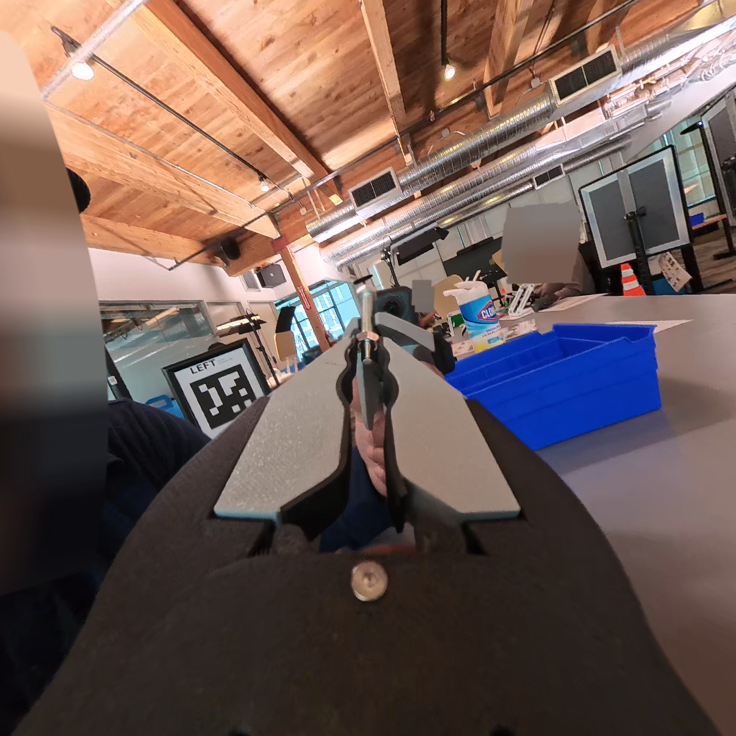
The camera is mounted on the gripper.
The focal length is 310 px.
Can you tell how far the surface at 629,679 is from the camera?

4.0 cm

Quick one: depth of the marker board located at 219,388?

92.3 cm

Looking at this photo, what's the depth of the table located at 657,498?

25.5 cm

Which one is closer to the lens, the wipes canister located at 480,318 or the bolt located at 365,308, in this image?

the bolt

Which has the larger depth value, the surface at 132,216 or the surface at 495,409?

the surface at 132,216

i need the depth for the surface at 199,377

90.6 cm

